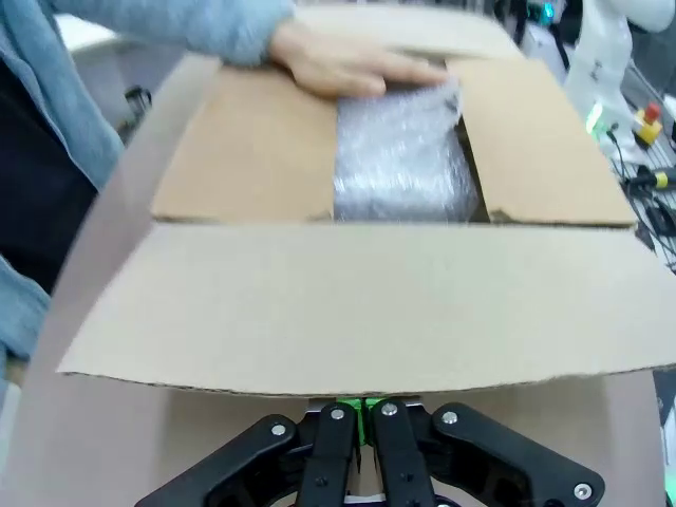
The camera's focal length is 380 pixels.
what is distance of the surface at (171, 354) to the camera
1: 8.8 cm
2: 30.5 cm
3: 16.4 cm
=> 3
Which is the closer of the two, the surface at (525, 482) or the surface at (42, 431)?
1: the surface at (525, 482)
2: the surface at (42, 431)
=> 1
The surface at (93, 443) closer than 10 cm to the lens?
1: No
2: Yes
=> 1
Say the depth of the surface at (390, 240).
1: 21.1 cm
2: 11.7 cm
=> 1
